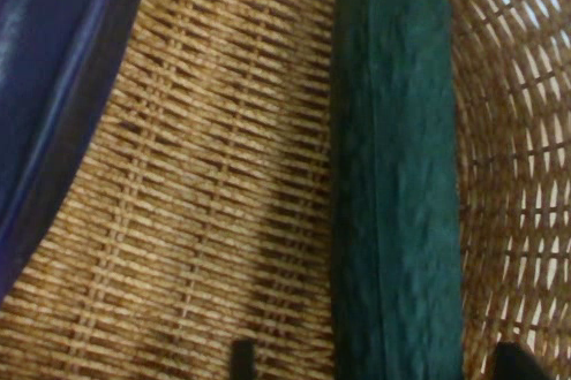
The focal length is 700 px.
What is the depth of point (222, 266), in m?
0.24
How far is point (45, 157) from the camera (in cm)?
20.7
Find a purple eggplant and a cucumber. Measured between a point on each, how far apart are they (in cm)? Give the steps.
Purple eggplant: pixel (2, 165), depth ≈ 20.2 cm
Cucumber: pixel (395, 221), depth ≈ 19.7 cm
Difference in the image plane ≈ 11.3 cm
Depth difference = 20.2 - 19.7 = 0.5 cm
Straight-line distance = sqrt(difference in the image plane^2 + depth difference^2) = sqrt(11.3^2 + 0.5^2) = 11.3 cm
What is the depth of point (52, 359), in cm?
22.9
